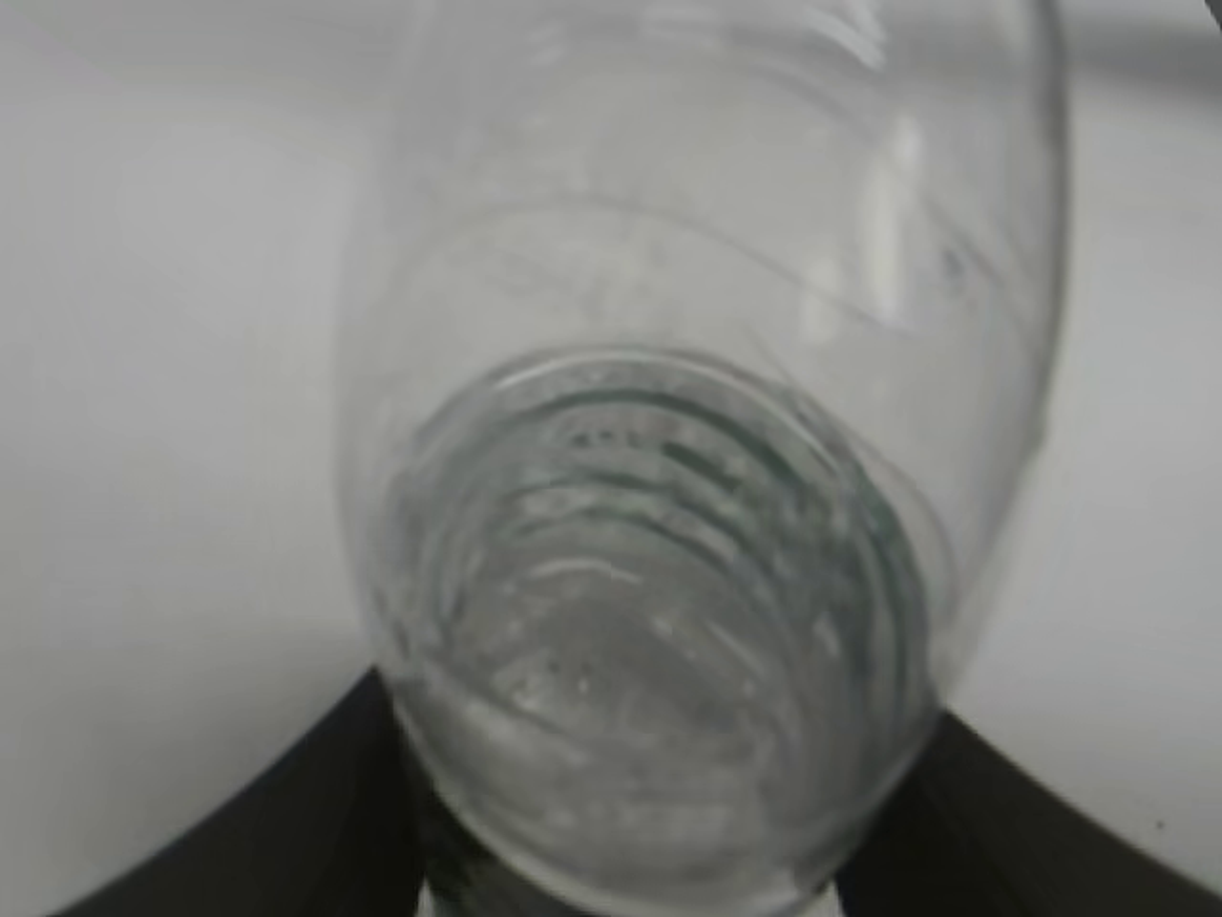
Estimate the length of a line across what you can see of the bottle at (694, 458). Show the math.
Actual size: about 16.0 cm
Edge pixels: (338, 458), (1032, 458)
Size in the image = 1032 - 338 = 694 px
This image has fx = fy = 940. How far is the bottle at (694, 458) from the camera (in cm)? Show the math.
Depth = focal length * actual size / size in the image = 940 * 16.0 / 694 = 21.7 cm
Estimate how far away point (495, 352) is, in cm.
24.1
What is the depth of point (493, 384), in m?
0.230
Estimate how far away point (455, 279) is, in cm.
26.2
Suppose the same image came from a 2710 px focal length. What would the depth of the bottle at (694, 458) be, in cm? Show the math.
Depth = focal length * actual size / size in the image = 2710 * 16.0 / 694 = 62.5 cm
